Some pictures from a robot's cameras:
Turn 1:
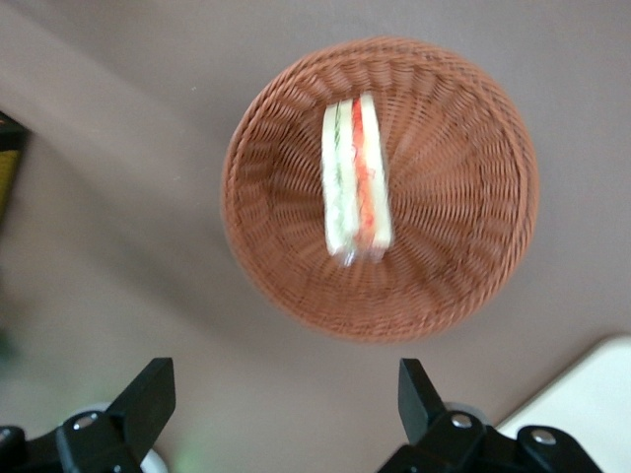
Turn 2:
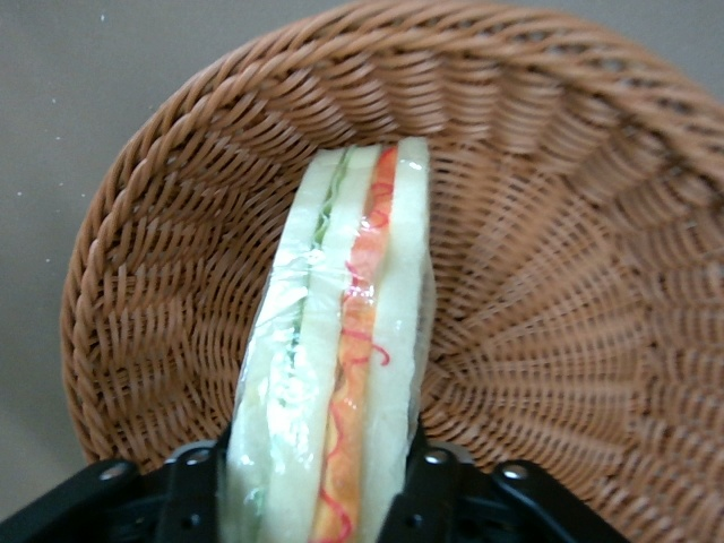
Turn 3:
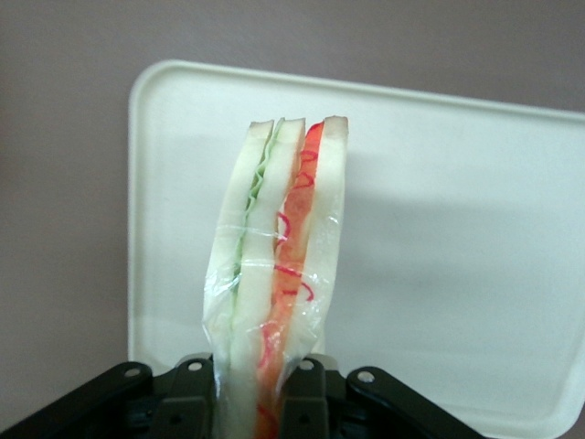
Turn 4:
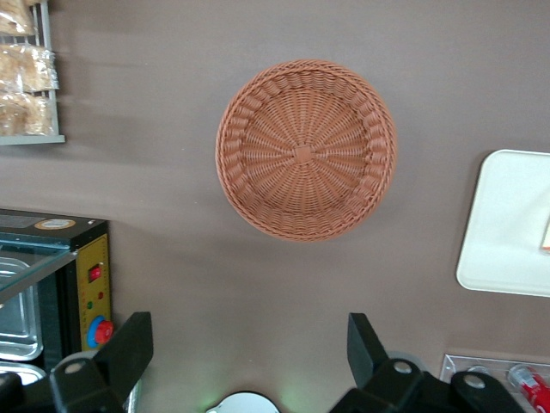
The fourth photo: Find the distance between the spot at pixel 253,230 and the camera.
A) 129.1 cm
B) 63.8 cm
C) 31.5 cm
B
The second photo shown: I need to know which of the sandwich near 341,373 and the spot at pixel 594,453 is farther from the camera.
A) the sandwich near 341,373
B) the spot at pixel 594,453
B
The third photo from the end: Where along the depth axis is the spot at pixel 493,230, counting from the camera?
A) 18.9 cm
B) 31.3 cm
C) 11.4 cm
A
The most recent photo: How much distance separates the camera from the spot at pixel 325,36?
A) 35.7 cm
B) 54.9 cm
B
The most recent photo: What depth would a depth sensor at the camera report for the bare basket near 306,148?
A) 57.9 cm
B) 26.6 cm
A
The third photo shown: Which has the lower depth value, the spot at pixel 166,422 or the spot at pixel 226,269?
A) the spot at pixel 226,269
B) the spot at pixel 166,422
B
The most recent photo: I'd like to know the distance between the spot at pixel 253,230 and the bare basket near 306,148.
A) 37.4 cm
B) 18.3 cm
B
